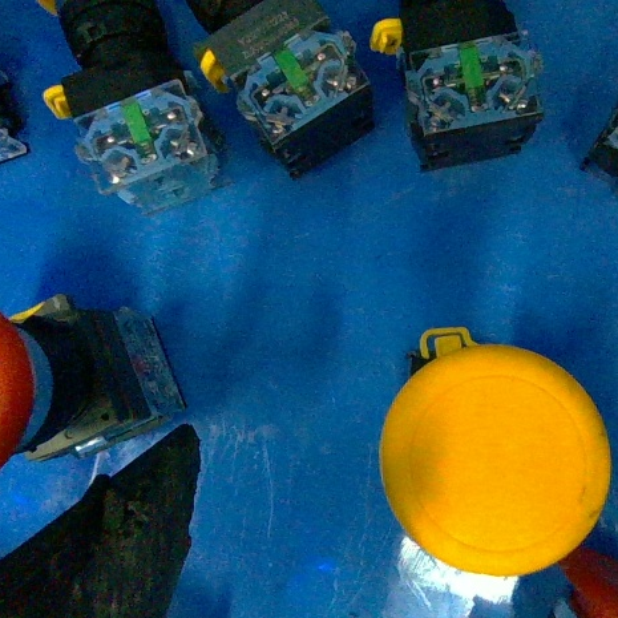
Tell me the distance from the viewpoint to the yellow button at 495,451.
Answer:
around 8.6 centimetres
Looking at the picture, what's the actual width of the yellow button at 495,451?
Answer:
around 3.7 centimetres
